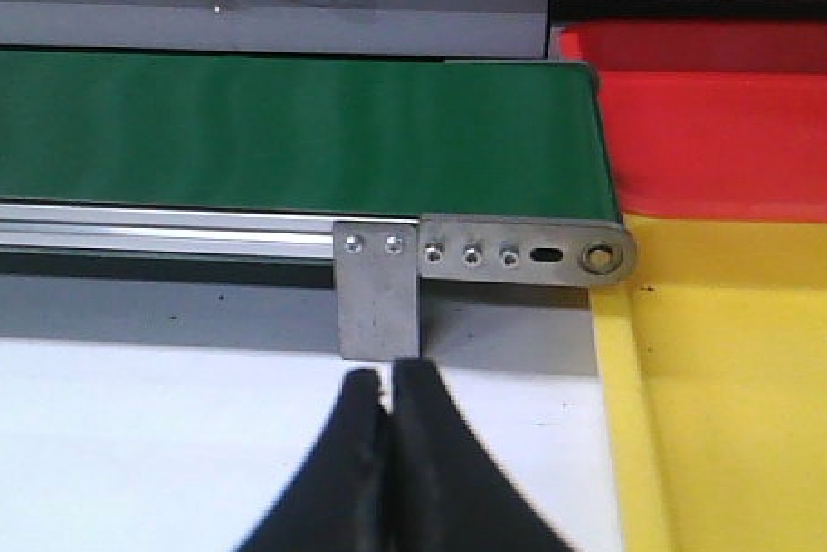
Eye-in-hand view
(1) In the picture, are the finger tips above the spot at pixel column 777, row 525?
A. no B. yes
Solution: B
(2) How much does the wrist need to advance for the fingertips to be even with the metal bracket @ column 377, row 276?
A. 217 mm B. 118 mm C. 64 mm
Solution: A
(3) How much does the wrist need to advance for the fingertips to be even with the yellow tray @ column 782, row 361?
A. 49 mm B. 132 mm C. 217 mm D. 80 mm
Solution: C
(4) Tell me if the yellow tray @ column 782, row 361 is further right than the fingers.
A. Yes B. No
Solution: A
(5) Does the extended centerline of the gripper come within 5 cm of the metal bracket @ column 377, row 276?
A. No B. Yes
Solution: A
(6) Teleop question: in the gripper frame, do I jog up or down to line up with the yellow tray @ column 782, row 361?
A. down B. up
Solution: A
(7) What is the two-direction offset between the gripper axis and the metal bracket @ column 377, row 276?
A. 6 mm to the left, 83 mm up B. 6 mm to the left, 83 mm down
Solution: B
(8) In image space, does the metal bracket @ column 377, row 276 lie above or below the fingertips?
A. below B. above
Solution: B
